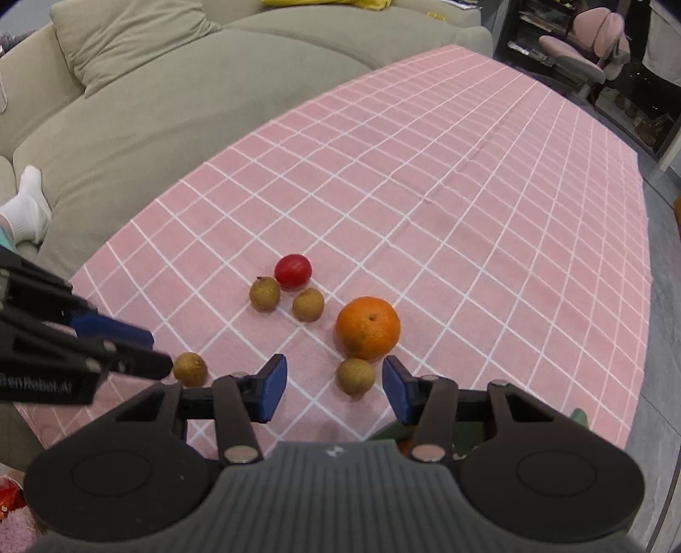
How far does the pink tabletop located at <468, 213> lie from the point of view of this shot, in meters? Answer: 0.324 meters
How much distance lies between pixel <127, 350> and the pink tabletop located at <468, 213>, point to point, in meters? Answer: 0.334 meters
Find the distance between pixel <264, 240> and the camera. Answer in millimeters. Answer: 295 millimeters
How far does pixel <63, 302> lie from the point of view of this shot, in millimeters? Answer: 132 millimeters
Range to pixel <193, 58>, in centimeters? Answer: 52.4 centimeters
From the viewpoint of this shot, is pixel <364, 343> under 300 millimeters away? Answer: yes
